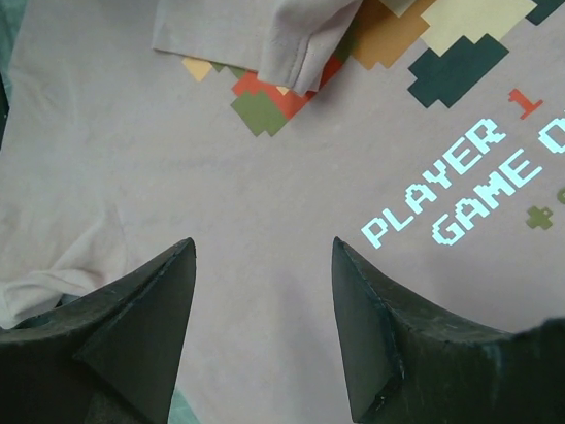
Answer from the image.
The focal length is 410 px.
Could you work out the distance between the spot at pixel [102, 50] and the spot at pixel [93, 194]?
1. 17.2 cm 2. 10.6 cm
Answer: 2. 10.6 cm
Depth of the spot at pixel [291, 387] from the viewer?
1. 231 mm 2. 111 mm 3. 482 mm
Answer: 1. 231 mm
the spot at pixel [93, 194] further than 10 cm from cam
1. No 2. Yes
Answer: 2. Yes
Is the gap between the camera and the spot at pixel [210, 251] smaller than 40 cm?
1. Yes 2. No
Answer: 1. Yes
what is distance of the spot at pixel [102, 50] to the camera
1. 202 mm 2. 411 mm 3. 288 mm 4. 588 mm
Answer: 3. 288 mm
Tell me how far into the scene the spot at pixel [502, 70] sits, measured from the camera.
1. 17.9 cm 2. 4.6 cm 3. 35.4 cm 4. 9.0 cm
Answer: 1. 17.9 cm
